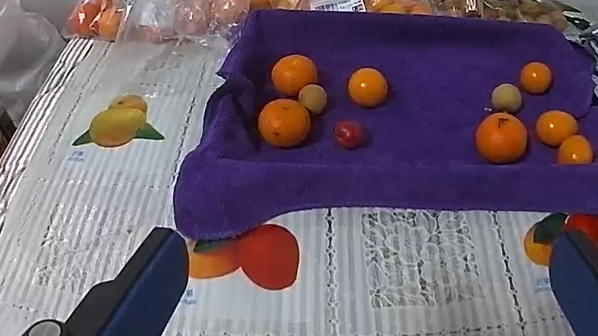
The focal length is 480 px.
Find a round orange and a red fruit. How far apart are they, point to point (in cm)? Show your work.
Round orange: pixel (499, 137), depth ≈ 36.3 cm
Red fruit: pixel (348, 133), depth ≈ 37.3 cm
Offset across the image ≈ 11.8 cm
Depth offset = 37.3 − 36.3 = 1.0 cm
Straight-line distance = √(offset across the image² + depth offset²) = √(11.8² + 1.0²) = 11.8 cm
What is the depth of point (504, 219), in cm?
34.3
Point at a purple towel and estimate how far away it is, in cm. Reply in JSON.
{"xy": [443, 66], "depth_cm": 47.6}
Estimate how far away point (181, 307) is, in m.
0.271
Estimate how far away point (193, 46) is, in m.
0.474
